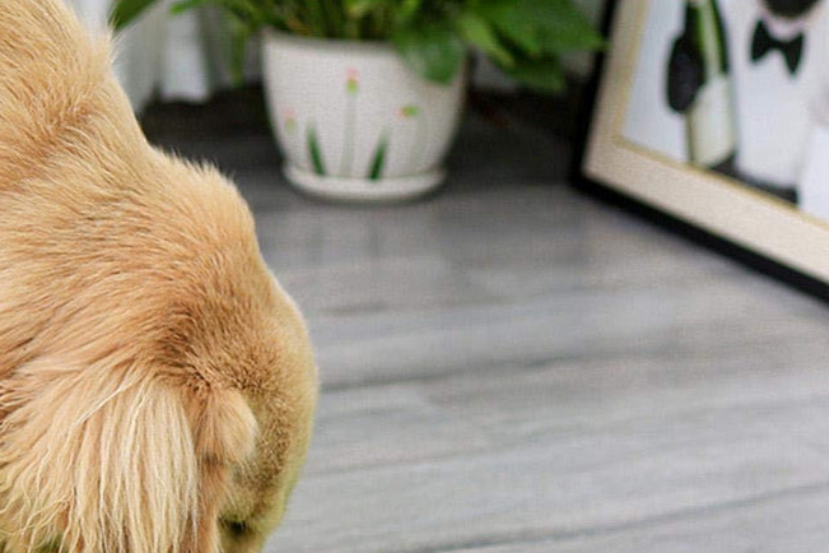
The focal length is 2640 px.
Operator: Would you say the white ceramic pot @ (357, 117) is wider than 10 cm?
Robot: Yes
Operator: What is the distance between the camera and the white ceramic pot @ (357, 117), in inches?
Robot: About 95.9 in.
